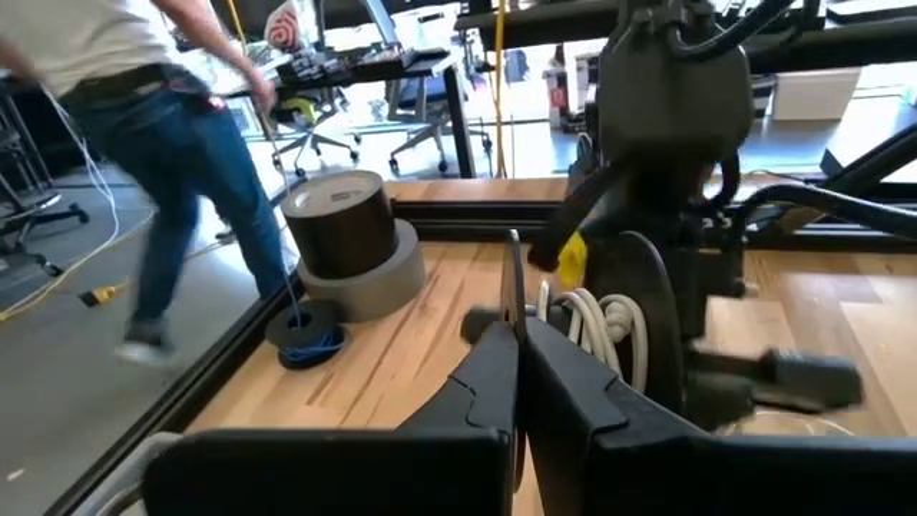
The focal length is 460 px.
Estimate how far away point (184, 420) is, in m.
0.40
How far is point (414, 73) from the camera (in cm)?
176.3
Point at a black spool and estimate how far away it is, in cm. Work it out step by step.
Pixel: (335, 208)
Endpoints: (295, 240), (390, 208)
Span in pixels = √((390 − 295)² + (240 − 208)²) = 100 px
Real span ≈ 9.9 cm
Depth = focal length × real span ÷ span in pixels = 460 × 9.9 ÷ 100 = 45.5 cm
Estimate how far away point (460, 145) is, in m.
2.22
